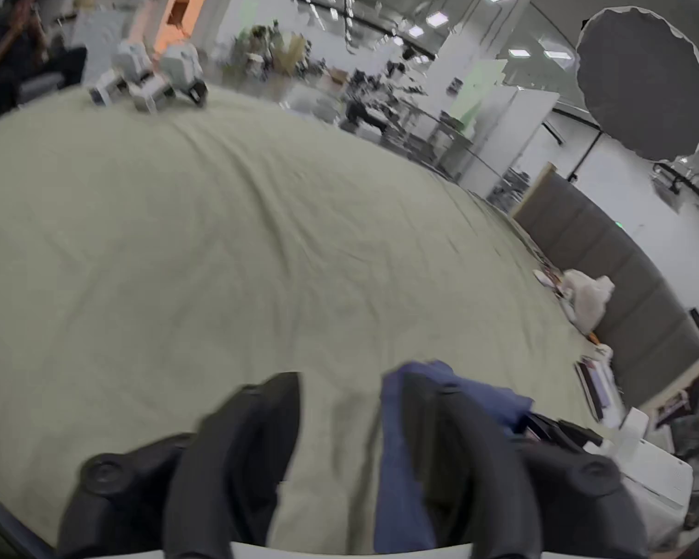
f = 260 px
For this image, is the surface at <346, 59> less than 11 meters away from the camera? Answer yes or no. yes
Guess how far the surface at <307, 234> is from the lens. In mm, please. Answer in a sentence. From the lens, the surface at <307, 234> is about 332 millimeters away.
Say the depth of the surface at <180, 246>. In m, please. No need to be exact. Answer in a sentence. Seen from the camera, the surface at <180, 246> lies at a depth of 0.23 meters.
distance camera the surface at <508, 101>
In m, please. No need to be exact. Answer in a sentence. From the lens, the surface at <508, 101> is about 2.53 meters away.
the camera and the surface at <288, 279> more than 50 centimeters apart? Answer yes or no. no
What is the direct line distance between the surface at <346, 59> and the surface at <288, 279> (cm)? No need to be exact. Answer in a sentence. From the surface at <346, 59> to the surface at <288, 279> it is 702 centimeters.
